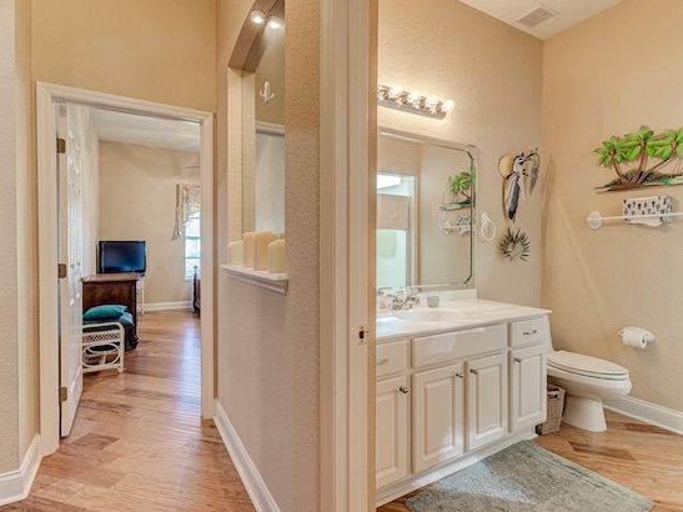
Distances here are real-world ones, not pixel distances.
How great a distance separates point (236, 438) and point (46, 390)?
3.54 feet

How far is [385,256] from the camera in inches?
92.5

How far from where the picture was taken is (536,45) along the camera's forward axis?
10.2 feet

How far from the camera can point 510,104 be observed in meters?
2.93

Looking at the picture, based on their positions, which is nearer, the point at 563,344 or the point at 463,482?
the point at 463,482

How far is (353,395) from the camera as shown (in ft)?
3.42

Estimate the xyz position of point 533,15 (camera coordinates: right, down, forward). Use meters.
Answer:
(1.48, -1.85, 2.78)

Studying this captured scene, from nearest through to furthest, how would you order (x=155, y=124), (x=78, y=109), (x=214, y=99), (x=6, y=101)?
(x=6, y=101), (x=214, y=99), (x=78, y=109), (x=155, y=124)

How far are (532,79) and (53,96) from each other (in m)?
3.47

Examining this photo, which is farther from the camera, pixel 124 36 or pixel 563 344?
pixel 563 344

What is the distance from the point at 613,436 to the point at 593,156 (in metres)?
2.01

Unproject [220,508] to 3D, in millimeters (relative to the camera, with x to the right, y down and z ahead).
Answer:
(-541, 1125, 1593)

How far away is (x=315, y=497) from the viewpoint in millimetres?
1122

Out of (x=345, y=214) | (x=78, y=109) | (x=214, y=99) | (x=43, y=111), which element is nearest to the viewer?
(x=345, y=214)

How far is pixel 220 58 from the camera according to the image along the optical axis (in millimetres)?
2255

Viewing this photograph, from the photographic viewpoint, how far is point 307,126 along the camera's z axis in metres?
1.14

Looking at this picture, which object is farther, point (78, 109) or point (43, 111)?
point (78, 109)

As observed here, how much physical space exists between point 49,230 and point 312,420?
5.96 feet

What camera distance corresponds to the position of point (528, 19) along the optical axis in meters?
2.83

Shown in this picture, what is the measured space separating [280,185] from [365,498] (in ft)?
4.26

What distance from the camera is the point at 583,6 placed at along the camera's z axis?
2.72 metres

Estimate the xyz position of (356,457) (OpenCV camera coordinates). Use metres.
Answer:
(0.04, 0.59, 1.05)

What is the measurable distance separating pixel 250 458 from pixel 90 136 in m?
4.51
